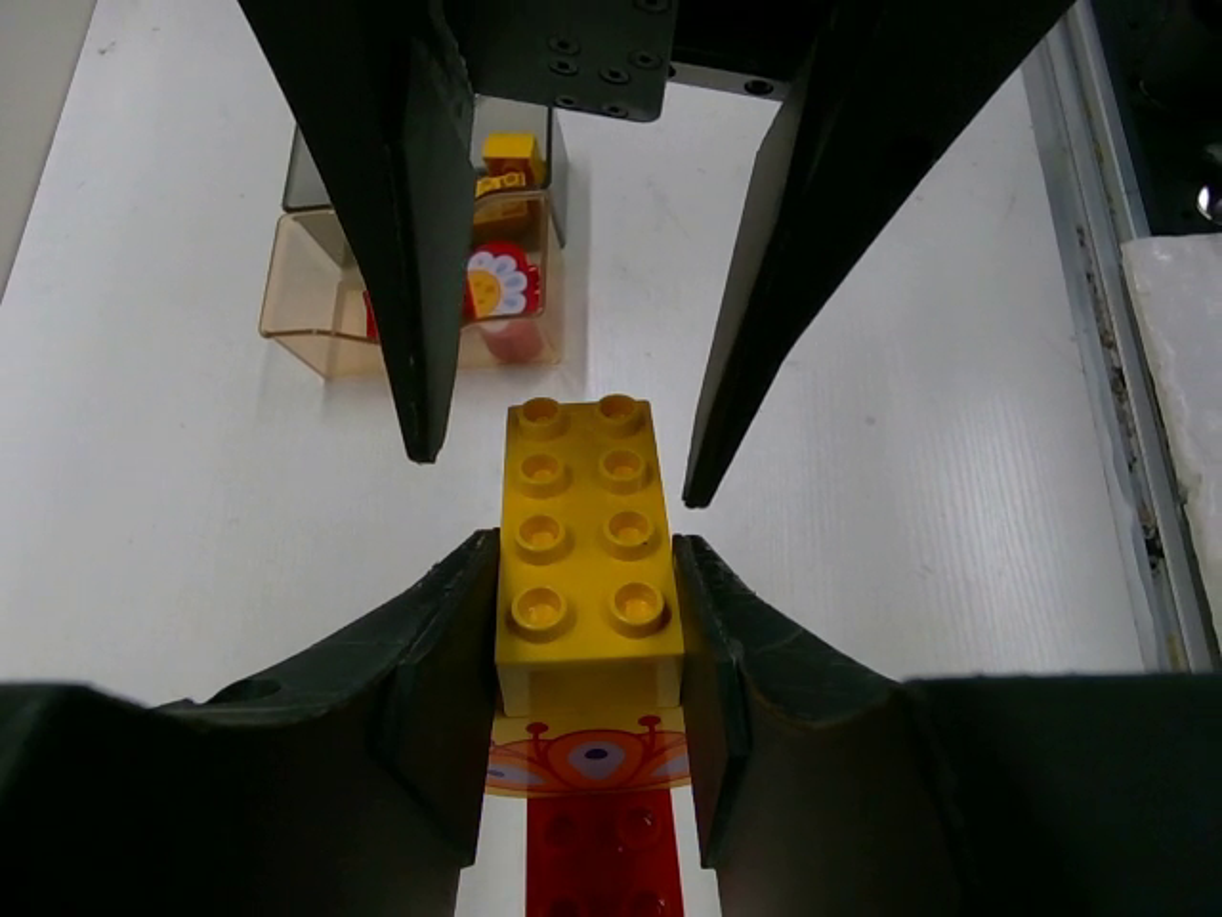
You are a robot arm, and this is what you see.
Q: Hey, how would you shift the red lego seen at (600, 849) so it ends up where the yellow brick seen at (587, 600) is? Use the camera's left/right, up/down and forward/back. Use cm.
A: 0.2 left, 5.2 up and 1.8 back
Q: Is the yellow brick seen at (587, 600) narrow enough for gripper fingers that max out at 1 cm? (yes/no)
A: no
